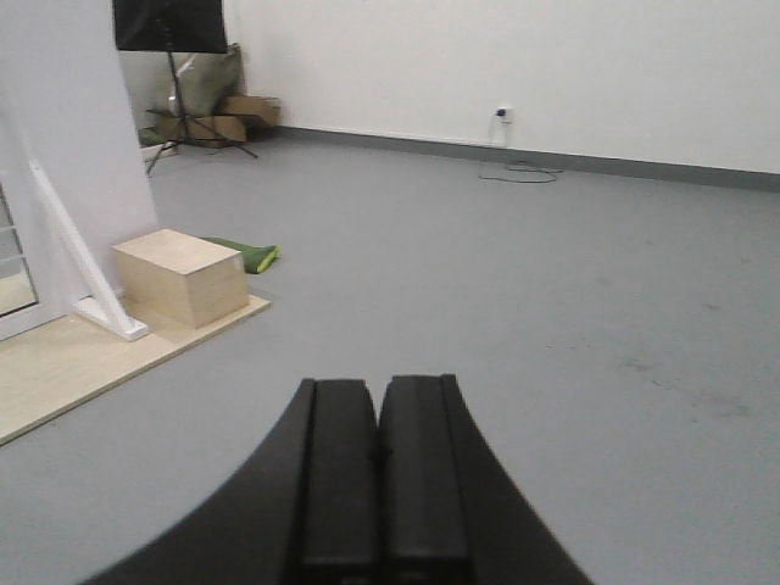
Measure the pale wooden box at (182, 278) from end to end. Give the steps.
Real size ≈ 52.5 cm
Edges: (115, 257), (248, 299)
Size in the image = √((248 − 115)² + (299 − 257)²) = 139 px
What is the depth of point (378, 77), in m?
4.320
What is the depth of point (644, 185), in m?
3.266
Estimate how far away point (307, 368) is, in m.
1.801
